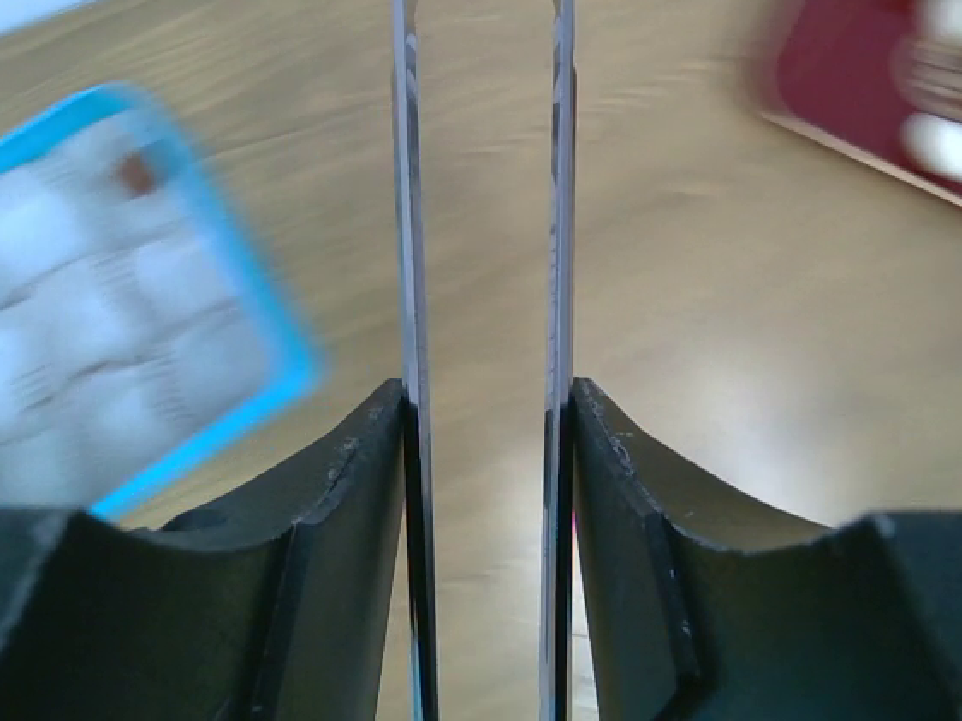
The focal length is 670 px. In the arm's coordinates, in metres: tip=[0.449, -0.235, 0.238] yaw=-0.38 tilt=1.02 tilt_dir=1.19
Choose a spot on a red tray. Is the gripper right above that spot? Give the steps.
Red tray: at (834, 65)
Going straight down, the gripper lands at: (493, 396)
Offset right in the picture ≈ 0.203 m
Offset up in the picture ≈ 0.190 m
Picture right, in the arm's axes = (cos(yaw), sin(yaw)) = (cos(-0.38), sin(-0.38)) = (0.929, -0.371)
Picture up, in the arm's axes = (-sin(yaw), cos(yaw)) = (0.371, 0.929)
Move = offset right × picture right + offset up × picture up = 0.203 × (0.929, -0.371) + 0.190 × (0.371, 0.929) = (0.259, 0.101) m
Target = tip + move = (0.449, -0.235) + (0.259, 0.101) = (0.708, -0.134) m
Length of the move = √(0.259² + 0.101²) = 0.278 m
Lined up (within 0.02 m)? 0.278 ≥ 0.02, so no
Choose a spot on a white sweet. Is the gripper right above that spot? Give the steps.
White sweet: at (956, 151)
Going straight down, the gripper lands at: (493, 396)
Offset right in the picture ≈ 0.264 m
Offset up in the picture ≈ 0.134 m
Picture right, in the arm's axes = (cos(yaw), sin(yaw)) = (cos(-0.38), sin(-0.38)) = (0.929, -0.371)
Picture up, in the arm's axes = (-sin(yaw), cos(yaw)) = (0.371, 0.929)
Move = offset right × picture right + offset up × picture up = 0.264 × (0.929, -0.371) + 0.134 × (0.371, 0.929) = (0.295, 0.027) m
Target = tip + move = (0.449, -0.235) + (0.295, 0.027) = (0.744, -0.208) m
Length of the move = √(0.295² + 0.027²) = 0.296 m
Lined up (within 0.02 m)? 0.296 ≥ 0.02, so no
